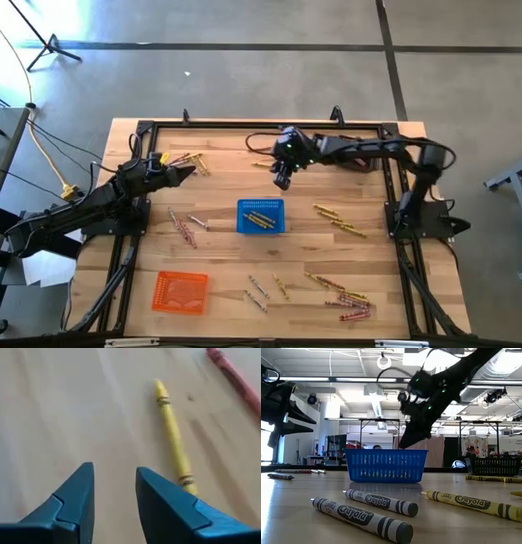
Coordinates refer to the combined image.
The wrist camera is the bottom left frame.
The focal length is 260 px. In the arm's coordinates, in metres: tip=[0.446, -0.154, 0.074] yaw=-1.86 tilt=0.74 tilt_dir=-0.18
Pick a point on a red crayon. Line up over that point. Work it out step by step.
Red crayon: at (245, 391)
Where the gripper would land: (122, 500)
Error right in the image ≈ 0.097 m
Error up in the image ≈ 0.080 m
Image right, in the arm's axes = (cos(yaw), sin(yaw)) = (cos(-1.86), sin(-1.86)) = (-0.285, -0.958)
Image up, in the arm's axes = (-sin(yaw), cos(yaw)) = (0.958, -0.285)
Move = error right × image right + error up × image up = 0.097 × (-0.285, -0.958) + 0.080 × (0.958, -0.285) = (0.049, -0.116) m
Target = tip + move = (0.446, -0.154) + (0.049, -0.116) = (0.495, -0.270) m
Length of the move = √(0.049² + (-0.116)²) = 0.126 m
Lined up before moving (within 0.02 m)? 0.126 ≥ 0.02, so no
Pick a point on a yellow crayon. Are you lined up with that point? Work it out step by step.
Yellow crayon: at (172, 435)
Where the gripper would land: (122, 500)
Error right in the image ≈ 0.039 m
Error up in the image ≈ 0.046 m
Image right, in the arm's axes = (cos(yaw), sin(yaw)) = (cos(-1.86), sin(-1.86)) = (-0.285, -0.958)
Image up, in the arm's axes = (-sin(yaw), cos(yaw)) = (0.958, -0.285)
Move = error right × image right + error up × image up = 0.039 × (-0.285, -0.958) + 0.046 × (0.958, -0.285) = (0.033, -0.050) m
Target = tip + move = (0.446, -0.154) + (0.033, -0.050) = (0.479, -0.204) m
Length of the move = √(0.033² + (-0.050)²) = 0.060 m
Lined up (within 0.02 m)? 0.060 ≥ 0.02, so no
